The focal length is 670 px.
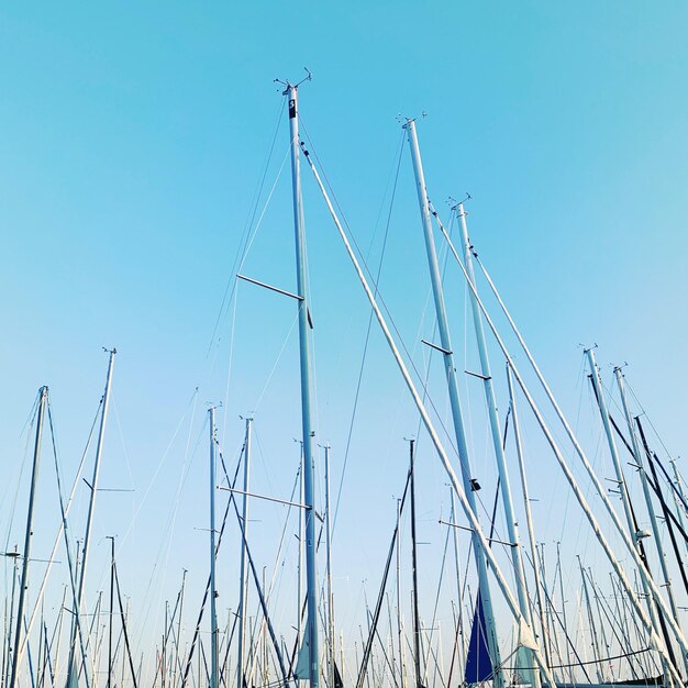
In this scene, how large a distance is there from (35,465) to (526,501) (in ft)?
57.8

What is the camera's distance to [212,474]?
31.6 meters

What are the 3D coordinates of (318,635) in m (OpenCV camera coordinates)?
(-0.49, 5.52, 12.66)

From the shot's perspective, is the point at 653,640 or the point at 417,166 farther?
the point at 417,166

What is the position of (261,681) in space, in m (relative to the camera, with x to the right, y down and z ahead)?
(-4.65, 18.93, 37.47)

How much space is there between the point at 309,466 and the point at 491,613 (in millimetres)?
5407

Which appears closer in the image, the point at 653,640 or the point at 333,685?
the point at 653,640

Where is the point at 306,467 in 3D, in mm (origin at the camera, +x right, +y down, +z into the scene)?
(-759, 2476, 13398)

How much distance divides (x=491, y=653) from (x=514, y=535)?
3119 mm

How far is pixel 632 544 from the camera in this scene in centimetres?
1365

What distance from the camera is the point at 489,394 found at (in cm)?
1922

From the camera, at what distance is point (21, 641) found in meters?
22.4

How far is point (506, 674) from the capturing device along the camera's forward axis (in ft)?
57.2

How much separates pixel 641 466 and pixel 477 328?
12162 mm

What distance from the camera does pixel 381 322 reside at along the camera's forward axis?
46.8 ft

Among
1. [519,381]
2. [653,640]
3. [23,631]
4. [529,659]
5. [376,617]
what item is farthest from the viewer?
[376,617]

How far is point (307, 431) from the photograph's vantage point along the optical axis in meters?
14.1

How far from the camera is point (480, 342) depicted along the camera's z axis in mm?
19938

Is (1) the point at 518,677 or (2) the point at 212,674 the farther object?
(2) the point at 212,674

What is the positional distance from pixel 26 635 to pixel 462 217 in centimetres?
2116

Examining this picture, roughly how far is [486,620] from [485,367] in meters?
7.37

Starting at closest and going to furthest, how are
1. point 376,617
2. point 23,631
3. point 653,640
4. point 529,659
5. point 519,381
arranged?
point 653,640
point 529,659
point 519,381
point 23,631
point 376,617

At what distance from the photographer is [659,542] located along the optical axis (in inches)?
995
